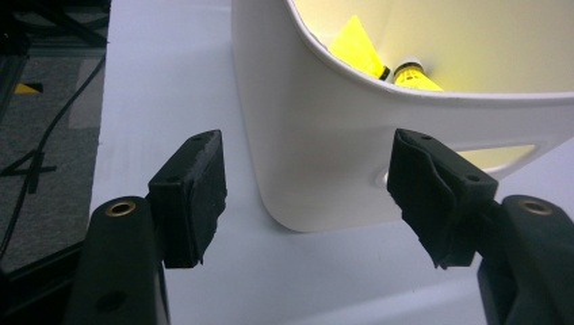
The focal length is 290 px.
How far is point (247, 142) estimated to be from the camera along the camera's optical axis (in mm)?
250

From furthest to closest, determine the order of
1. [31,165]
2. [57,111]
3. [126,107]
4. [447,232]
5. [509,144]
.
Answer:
[57,111] > [31,165] > [126,107] > [509,144] > [447,232]

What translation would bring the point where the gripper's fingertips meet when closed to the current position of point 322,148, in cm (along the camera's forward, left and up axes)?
(1.6, -1.0, 0.1)

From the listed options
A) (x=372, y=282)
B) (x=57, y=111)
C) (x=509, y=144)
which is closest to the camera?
(x=509, y=144)

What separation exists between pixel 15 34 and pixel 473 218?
1.509 m

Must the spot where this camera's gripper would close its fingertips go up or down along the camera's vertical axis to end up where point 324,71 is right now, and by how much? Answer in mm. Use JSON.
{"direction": "up", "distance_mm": 25}

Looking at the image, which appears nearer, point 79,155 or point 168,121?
point 168,121

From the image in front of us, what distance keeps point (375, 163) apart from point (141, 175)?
0.173m

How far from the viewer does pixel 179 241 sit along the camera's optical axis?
7.6cm

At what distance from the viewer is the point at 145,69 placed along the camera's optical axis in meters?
0.277

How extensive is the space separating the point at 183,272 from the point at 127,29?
26.1cm

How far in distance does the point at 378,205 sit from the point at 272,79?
0.334ft

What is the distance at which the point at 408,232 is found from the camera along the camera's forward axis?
9.03 inches

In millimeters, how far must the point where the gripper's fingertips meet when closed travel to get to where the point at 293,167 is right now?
38

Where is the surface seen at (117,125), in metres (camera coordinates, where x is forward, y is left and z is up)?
(0.237, 0.138, 0.030)

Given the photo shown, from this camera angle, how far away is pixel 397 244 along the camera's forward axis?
222 mm

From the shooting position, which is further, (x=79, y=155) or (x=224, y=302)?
(x=79, y=155)

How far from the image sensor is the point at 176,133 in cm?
24.3

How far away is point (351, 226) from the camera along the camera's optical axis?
218 millimetres

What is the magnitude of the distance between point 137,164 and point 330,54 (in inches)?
7.33

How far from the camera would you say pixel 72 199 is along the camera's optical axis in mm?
836

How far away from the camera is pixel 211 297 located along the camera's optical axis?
180 mm

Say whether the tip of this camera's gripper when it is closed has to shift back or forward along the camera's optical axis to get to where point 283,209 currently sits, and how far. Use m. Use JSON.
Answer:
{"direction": "forward", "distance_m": 0.077}

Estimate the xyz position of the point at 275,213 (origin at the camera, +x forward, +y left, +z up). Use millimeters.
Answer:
(197, 8, -34)

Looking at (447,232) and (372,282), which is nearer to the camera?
(447,232)

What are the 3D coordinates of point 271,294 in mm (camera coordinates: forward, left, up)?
(188, 10, -84)

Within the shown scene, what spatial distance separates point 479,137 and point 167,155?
205mm
